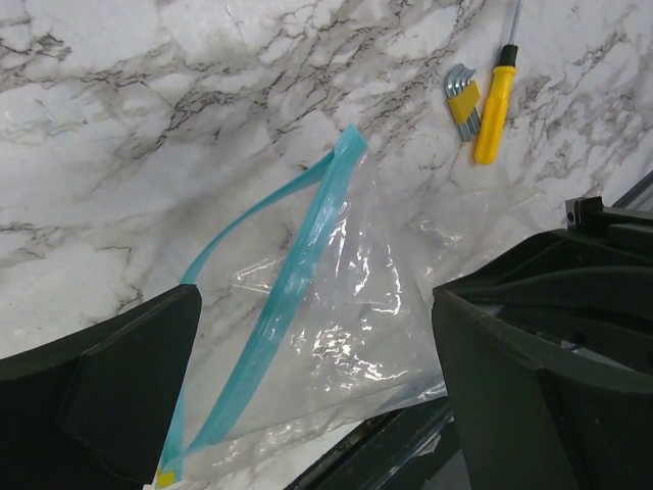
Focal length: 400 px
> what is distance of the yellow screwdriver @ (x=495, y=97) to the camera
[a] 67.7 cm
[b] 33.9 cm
[b] 33.9 cm
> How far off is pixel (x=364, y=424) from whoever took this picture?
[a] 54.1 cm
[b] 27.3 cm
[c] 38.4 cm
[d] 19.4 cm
[c] 38.4 cm
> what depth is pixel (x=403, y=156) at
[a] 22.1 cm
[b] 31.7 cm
[b] 31.7 cm
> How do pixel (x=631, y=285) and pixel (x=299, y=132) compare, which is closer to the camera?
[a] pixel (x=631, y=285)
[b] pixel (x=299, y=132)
[a] pixel (x=631, y=285)
